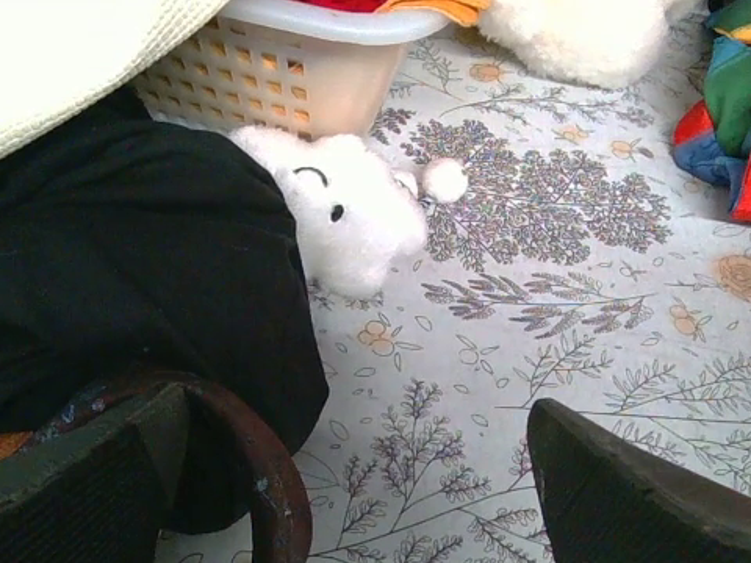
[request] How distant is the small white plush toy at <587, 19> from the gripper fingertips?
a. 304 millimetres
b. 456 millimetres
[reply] a.
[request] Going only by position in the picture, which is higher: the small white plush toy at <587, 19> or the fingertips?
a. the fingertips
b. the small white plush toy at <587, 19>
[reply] b.
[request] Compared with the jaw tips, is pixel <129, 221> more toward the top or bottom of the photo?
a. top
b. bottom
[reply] a.
